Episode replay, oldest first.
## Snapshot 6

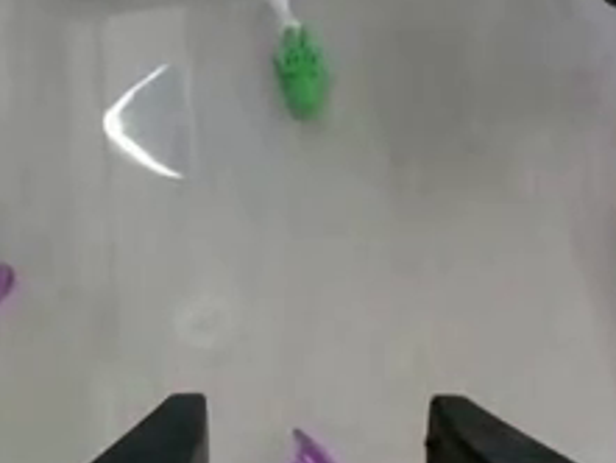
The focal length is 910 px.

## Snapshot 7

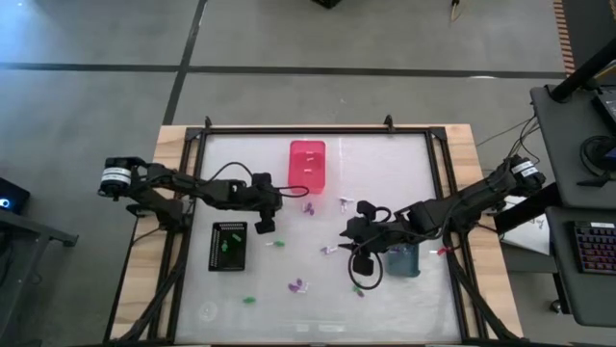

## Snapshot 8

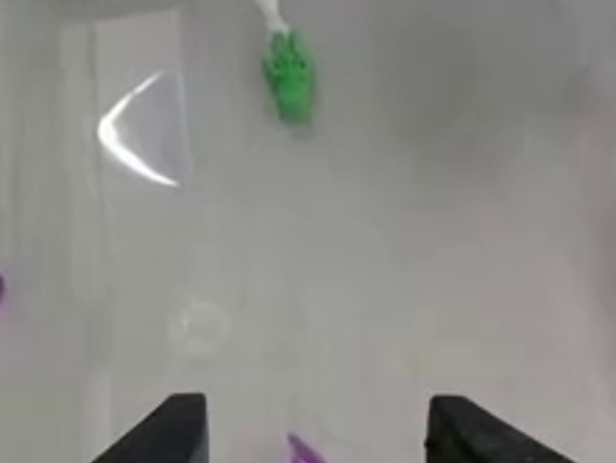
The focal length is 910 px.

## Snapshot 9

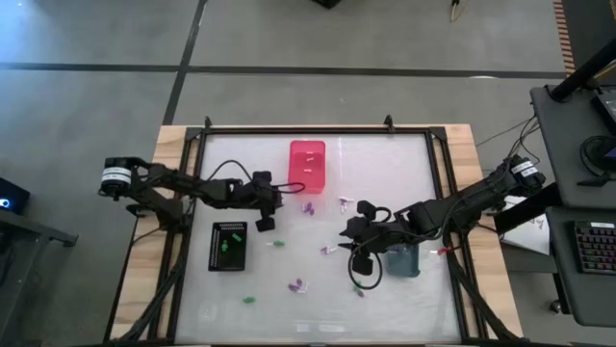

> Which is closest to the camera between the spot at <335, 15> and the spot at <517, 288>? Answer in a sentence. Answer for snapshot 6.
The spot at <517, 288> is nearer.
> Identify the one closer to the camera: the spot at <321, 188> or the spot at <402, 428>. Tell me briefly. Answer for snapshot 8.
the spot at <402, 428>
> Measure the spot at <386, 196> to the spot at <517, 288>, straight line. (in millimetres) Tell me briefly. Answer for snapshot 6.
55 mm
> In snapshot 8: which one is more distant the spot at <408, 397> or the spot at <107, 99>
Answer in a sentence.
The spot at <107, 99> is deeper.
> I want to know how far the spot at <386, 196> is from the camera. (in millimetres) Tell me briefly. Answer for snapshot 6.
Maybe 323 mm.
